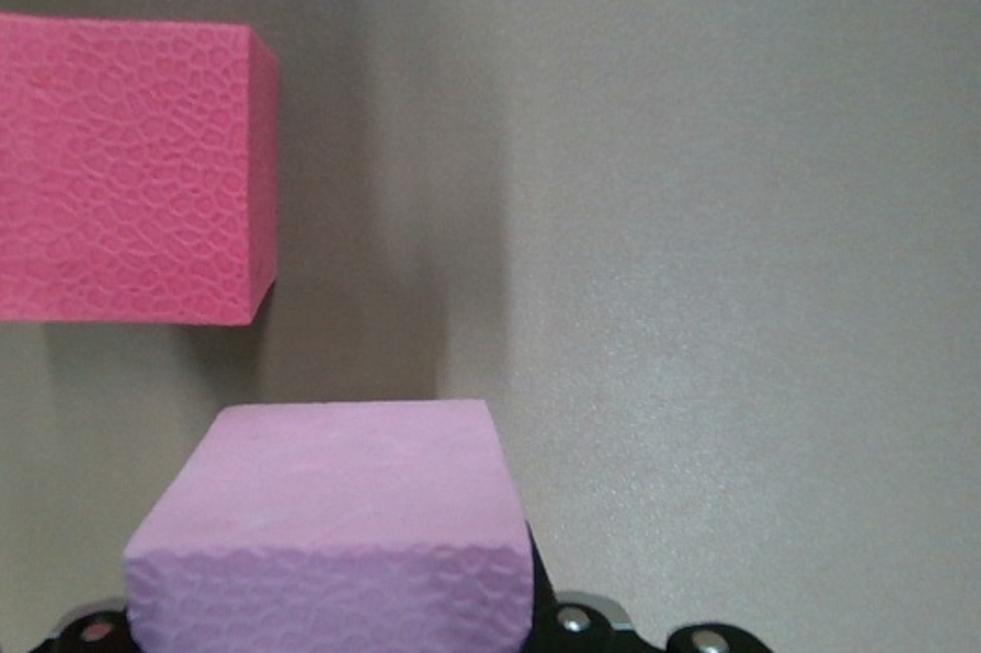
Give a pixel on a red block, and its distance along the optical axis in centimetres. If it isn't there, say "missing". (90, 162), 13.8 cm
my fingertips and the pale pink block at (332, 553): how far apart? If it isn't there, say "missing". roughly 6.0 cm
